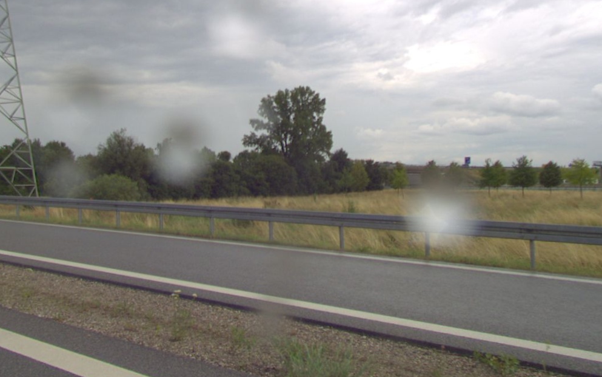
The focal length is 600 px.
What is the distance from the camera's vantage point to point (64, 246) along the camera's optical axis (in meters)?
12.4

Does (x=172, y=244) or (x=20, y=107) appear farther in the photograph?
(x=20, y=107)

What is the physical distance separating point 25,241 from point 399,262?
8340mm

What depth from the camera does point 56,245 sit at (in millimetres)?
12610

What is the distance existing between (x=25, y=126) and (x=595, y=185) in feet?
223

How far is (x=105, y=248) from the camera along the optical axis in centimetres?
1235

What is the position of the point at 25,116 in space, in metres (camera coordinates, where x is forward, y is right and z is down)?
(55.88, -26.82, -6.70)

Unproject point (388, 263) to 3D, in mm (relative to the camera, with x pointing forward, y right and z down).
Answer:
(11531, 1565, 1345)

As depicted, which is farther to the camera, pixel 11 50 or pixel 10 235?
pixel 11 50

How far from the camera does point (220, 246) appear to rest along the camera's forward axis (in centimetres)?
1355

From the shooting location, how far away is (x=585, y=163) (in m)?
79.9

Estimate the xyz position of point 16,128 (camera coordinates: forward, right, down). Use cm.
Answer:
(5630, -2787, -565)

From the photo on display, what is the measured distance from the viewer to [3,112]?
53317mm

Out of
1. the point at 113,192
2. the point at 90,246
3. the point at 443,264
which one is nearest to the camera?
the point at 443,264

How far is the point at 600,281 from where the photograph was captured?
32.7 ft

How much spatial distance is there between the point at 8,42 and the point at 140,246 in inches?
1999

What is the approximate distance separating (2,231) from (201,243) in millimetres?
6080

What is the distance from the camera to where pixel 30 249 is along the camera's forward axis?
11678 mm

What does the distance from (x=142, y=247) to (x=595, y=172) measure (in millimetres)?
78896

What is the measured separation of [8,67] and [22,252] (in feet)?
170

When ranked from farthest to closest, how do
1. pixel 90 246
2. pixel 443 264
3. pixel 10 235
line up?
pixel 10 235
pixel 90 246
pixel 443 264

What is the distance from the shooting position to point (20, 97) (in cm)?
5557

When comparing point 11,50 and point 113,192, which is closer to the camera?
point 11,50
